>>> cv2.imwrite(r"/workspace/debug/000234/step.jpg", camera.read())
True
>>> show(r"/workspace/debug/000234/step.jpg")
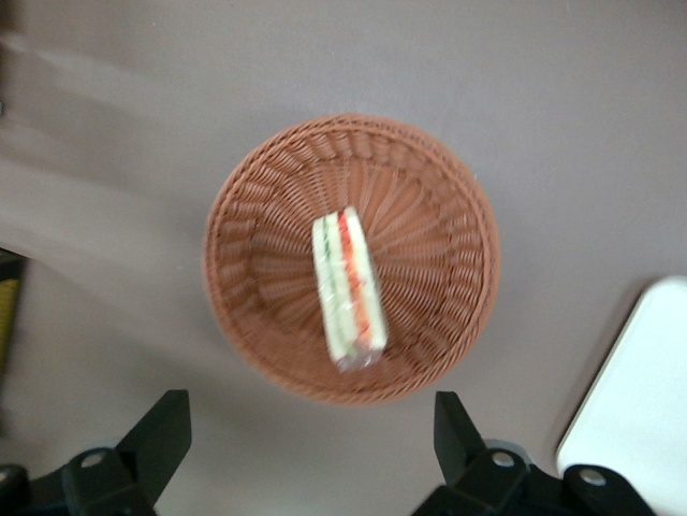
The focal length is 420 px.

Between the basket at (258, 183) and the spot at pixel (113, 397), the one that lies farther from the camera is the spot at pixel (113, 397).
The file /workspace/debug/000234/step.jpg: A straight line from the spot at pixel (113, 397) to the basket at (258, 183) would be 0.330 m long.
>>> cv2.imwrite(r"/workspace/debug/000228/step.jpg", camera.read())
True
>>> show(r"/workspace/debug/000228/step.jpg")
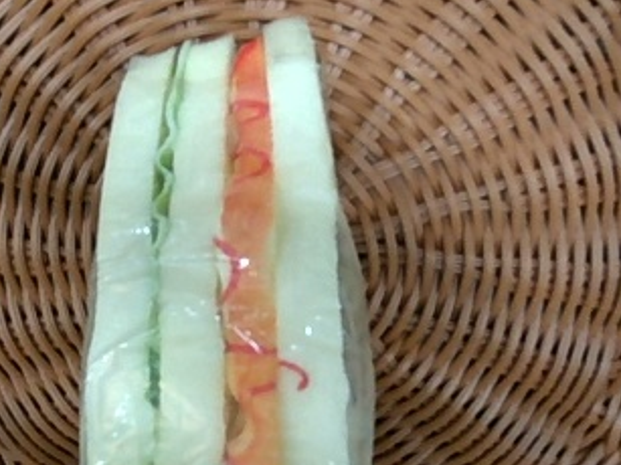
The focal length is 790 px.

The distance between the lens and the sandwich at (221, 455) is 0.131 m.
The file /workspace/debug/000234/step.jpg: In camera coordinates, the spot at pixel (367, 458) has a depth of 0.514 m.
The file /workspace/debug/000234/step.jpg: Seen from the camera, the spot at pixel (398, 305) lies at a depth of 0.456 m.
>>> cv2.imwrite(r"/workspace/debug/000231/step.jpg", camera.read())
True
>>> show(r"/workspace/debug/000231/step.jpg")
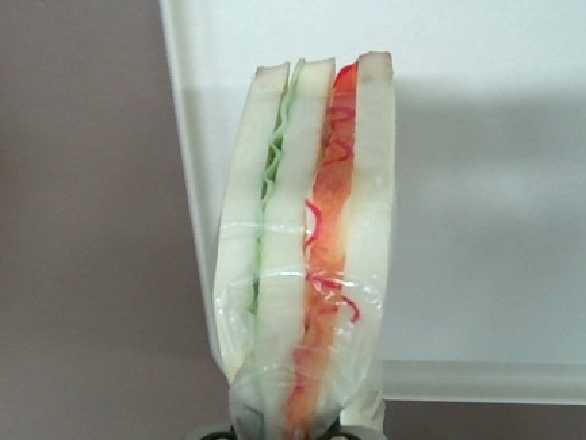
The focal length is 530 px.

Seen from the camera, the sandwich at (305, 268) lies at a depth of 0.144 m.
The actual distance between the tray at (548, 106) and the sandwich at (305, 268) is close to 0.159 m.
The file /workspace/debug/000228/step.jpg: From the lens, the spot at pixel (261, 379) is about 0.138 m away.
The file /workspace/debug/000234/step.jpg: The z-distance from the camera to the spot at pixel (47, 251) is 0.474 m.
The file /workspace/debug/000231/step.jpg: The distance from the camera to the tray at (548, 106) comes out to 0.233 m.
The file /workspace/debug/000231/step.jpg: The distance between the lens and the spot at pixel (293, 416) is 0.125 m.
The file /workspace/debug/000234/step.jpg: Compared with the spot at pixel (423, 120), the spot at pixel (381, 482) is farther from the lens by 0.090 m.
